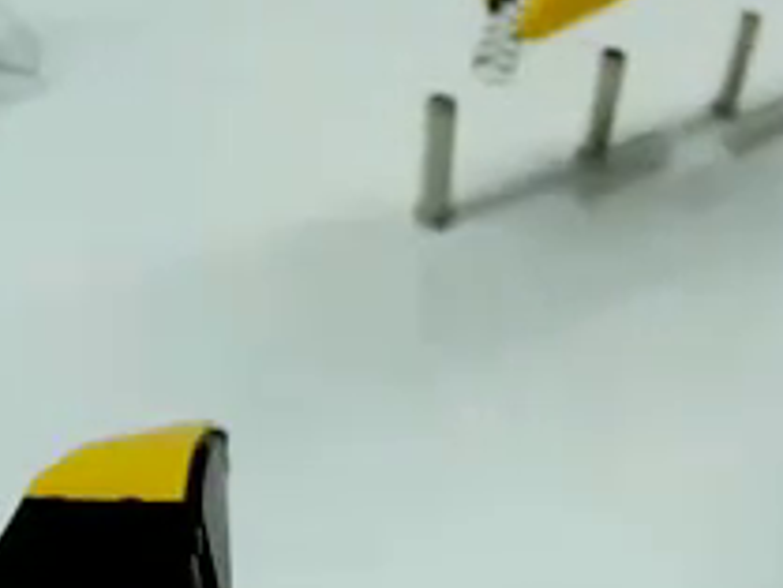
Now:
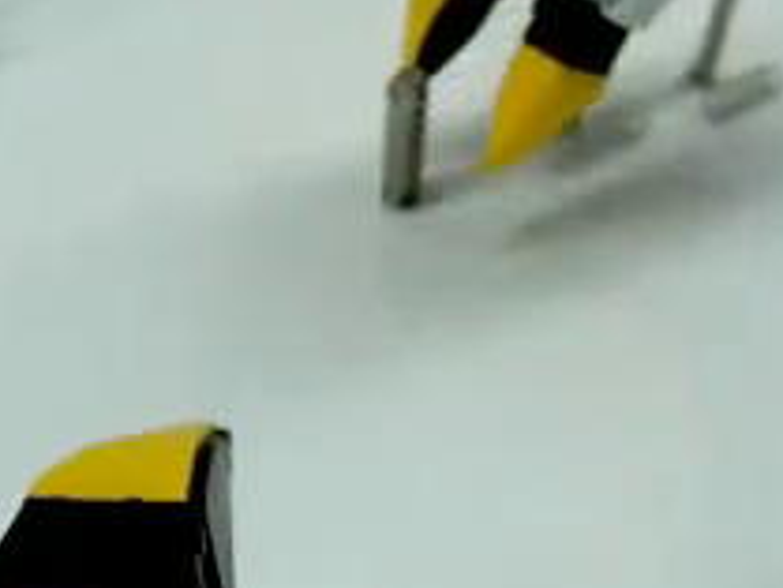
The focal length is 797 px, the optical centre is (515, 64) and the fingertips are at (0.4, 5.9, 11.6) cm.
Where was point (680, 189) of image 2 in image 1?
[703, 210]
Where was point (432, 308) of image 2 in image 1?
[458, 325]
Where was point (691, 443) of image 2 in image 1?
[703, 451]
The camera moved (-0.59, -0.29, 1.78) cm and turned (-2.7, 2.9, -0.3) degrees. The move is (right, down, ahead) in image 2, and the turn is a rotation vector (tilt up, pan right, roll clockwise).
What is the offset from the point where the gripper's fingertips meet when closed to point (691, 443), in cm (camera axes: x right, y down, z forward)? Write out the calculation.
In image 1: (703, 451)
Lens distortion: too large to triangulate
Depth ≈ 22.4 cm
Right of the camera ≈ 5.5 cm
Down from the camera ≈ 11.8 cm
Offset = (right, down, depth) - fingertips = (5.5, 11.8, 22.4) - (0.4, 5.9, 11.6) = (5.1, 5.9, 10.8) cm
If I closed now, would that point be between the fingertips? no
